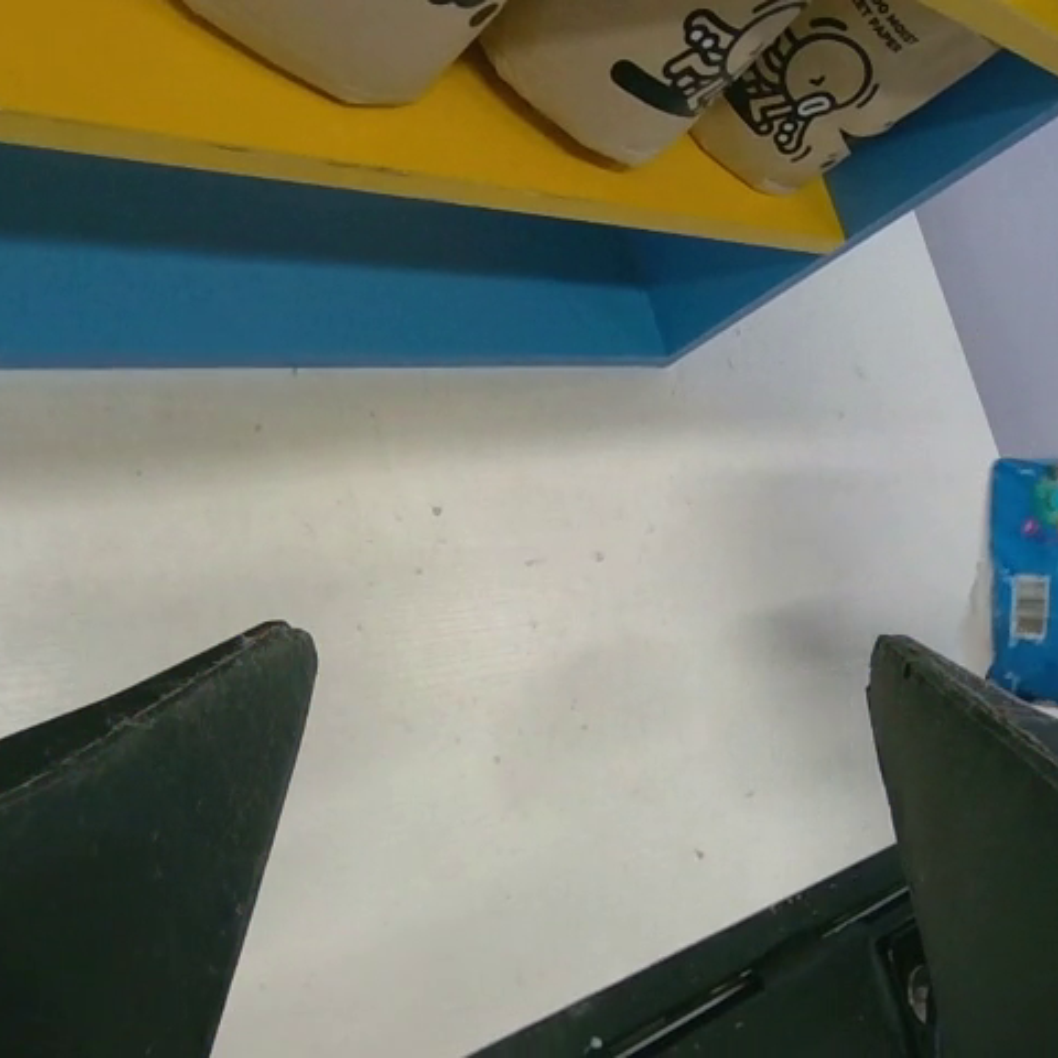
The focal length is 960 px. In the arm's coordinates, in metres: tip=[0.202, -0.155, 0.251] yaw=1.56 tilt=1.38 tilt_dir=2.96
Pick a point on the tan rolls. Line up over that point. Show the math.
Tan rolls: pixel (638, 67)
Where the gripper would land: (143, 818)
Gap right in the picture ≈ 0.055 m
Gap up in the picture ≈ 0.224 m
Picture right, in the arm's axes = (cos(yaw), sin(yaw)) = (cos(1.56), sin(1.56)) = (0.011, 1.000)
Picture up, in the arm's axes = (-sin(yaw), cos(yaw)) = (-1.000, 0.011)
Move = gap right × picture right + gap up × picture up = 0.055 × (0.011, 1.000) + 0.224 × (-1.000, 0.011) = (-0.223, 0.057) m
Target = tip + move = (0.202, -0.155) + (-0.223, 0.057) = (-0.021, -0.098) m
Length of the move = √((-0.223)² + 0.057²) = 0.230 m
Lined up to begin with (within 0.02 m)? 0.230 ≥ 0.02, so no
